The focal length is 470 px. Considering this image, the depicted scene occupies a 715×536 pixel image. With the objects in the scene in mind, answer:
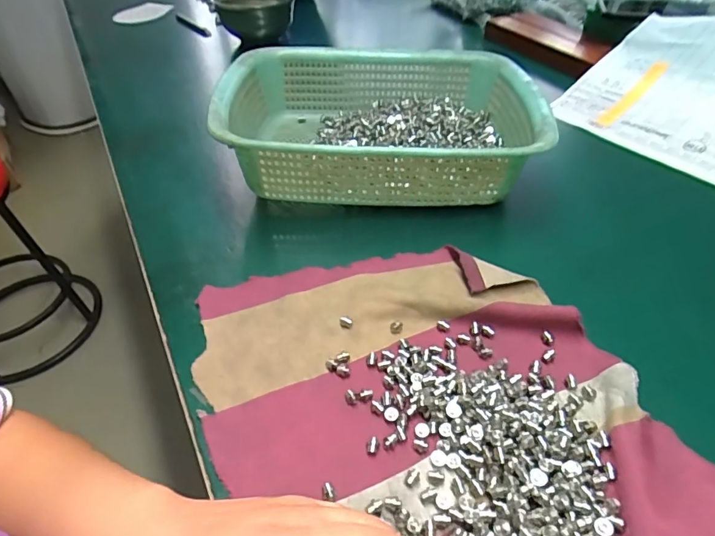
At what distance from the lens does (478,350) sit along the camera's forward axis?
1.047 ft

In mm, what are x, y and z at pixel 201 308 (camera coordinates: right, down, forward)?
(-119, 31, 359)

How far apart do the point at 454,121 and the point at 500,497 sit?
1.158ft

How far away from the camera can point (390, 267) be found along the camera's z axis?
382mm

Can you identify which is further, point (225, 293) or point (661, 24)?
point (661, 24)

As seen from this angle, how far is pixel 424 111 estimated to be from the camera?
48.8 centimetres

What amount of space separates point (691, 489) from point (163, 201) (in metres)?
0.475

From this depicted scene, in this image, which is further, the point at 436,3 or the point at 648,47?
the point at 436,3

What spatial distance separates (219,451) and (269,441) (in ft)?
0.099

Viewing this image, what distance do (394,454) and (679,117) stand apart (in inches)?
17.76

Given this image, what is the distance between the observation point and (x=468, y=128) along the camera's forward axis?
1.570ft

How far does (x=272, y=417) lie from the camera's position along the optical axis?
0.937ft

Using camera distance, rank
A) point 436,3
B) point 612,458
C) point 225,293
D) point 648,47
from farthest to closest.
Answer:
point 436,3
point 648,47
point 225,293
point 612,458

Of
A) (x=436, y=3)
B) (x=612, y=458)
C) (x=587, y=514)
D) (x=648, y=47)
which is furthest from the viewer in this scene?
(x=436, y=3)

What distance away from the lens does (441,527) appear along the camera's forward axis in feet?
0.788

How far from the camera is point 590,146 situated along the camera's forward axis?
473 millimetres

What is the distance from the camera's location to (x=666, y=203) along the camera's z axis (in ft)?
1.499

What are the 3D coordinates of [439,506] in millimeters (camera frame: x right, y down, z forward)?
(43, 126, 248)

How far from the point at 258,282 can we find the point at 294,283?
0.029 meters

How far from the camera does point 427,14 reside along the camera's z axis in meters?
0.805

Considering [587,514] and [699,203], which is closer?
[587,514]

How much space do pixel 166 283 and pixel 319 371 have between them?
16.1 centimetres

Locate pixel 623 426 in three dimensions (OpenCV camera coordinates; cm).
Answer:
(15.4, 9.2, 27.2)
